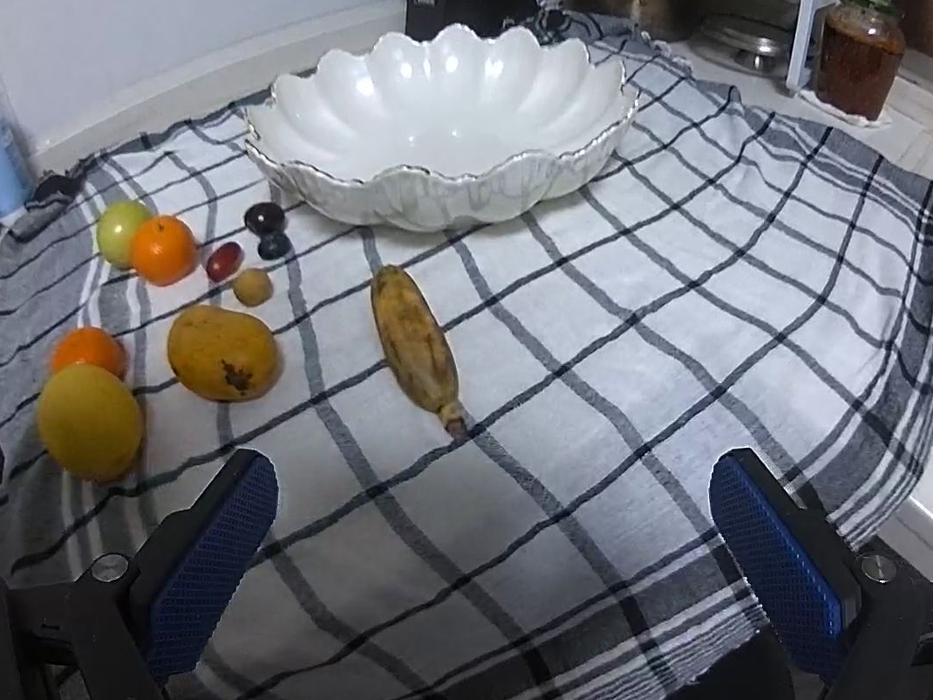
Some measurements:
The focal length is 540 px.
Prompt: If you guide a person sharing the camera's view toward the jar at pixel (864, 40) by clock directions, with 12 straight ahead, is it closer to 9 o'clock or 3 o'clock?
Response: 3 o'clock

Prompt: To back away from the jar, should the gripper move toward the right or left side of the image?
Response: Left

Prompt: In top-left-origin pixel coordinates, would checking whether the y of the banana is below the y of the jar numerically return true?
Response: No

Prompt: Should the photographer's focus distance for the jar be set nearer or farther compared with that for the banana?
Response: Farther

